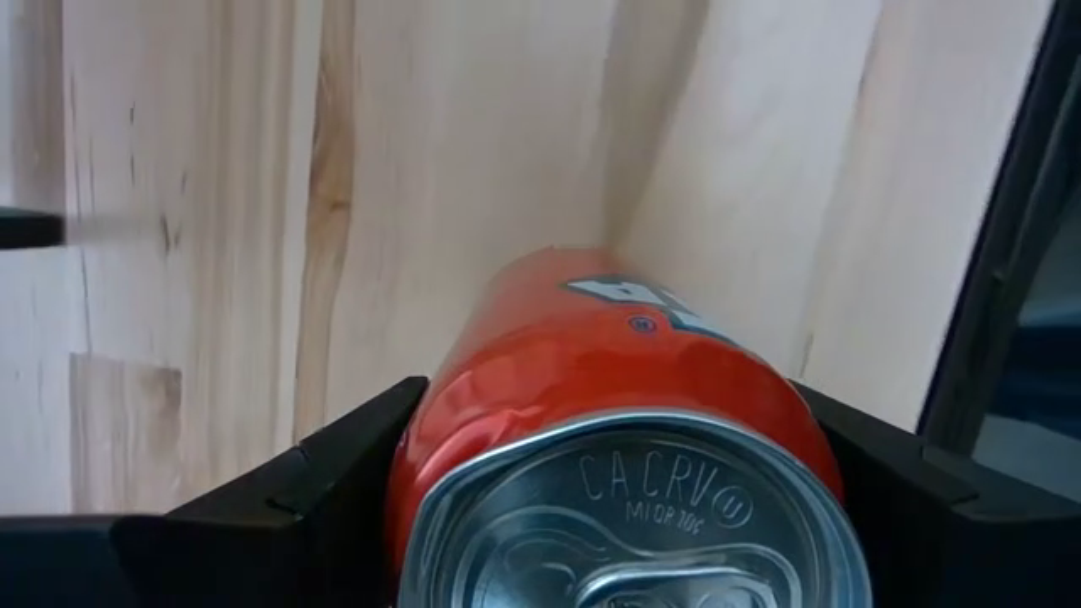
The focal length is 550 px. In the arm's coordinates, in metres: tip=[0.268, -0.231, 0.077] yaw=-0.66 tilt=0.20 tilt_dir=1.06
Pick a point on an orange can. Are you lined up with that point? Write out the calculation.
Orange can: at (617, 397)
Going straight down, the gripper lands at: (594, 404)
Gap right in the image: about 0.000 m
Gap up in the image: about 0.016 m
Image right, in the arm's axes = (cos(yaw), sin(yaw)) = (cos(-0.66), sin(-0.66)) = (0.790, -0.613)
Image up, in the arm's axes = (-sin(yaw), cos(yaw)) = (0.613, 0.790)
Move = gap right * image right + gap up * image up = 0.000 * (0.790, -0.613) + 0.016 * (0.613, 0.790) = (0.010, 0.013) m
Goal = tip + move = (0.268, -0.231) + (0.010, 0.013) = (0.278, -0.218) m
Distance to move = sqrt(0.010^2 + 0.013^2) = 0.016 m
Lined up (within 0.02 m)? 0.016 < 0.02, so yes
